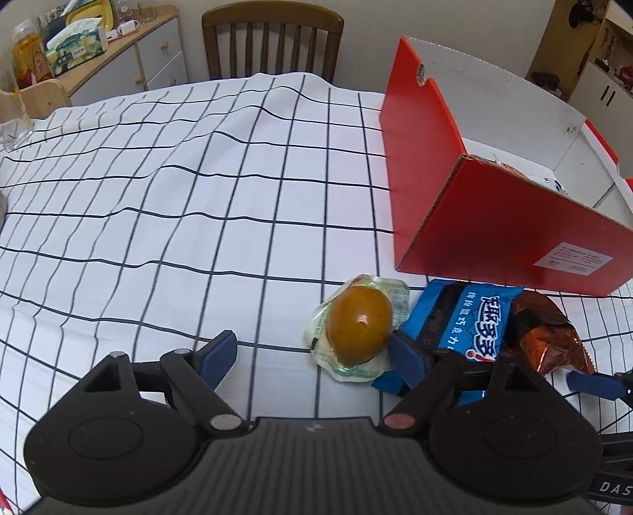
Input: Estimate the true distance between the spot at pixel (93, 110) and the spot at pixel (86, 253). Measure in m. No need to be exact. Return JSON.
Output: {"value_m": 0.28}
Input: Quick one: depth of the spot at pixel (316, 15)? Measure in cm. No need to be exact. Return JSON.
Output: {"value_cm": 61}
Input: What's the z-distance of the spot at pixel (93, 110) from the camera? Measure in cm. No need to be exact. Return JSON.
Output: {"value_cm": 30}
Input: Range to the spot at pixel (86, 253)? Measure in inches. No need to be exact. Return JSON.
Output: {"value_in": 7}
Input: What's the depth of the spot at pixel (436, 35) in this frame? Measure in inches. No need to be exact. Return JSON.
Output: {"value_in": 28}
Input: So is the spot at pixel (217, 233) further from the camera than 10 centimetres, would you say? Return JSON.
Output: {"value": true}
